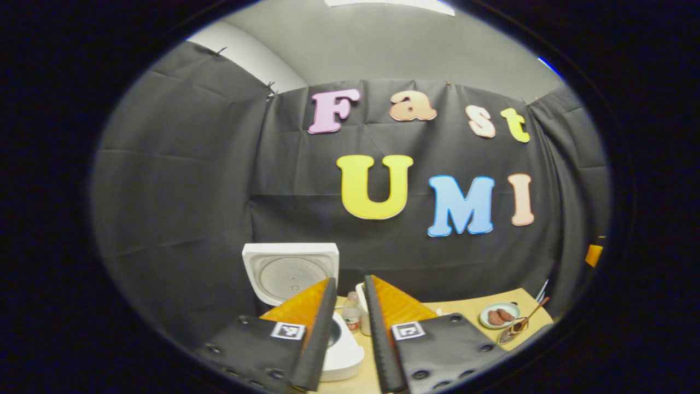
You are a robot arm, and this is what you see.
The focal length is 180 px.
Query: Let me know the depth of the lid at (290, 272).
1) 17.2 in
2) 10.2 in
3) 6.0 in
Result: 1
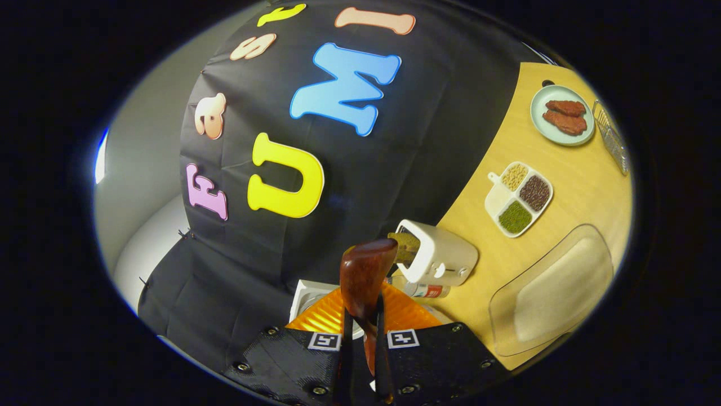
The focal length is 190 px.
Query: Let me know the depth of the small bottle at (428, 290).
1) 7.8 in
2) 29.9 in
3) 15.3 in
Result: 3
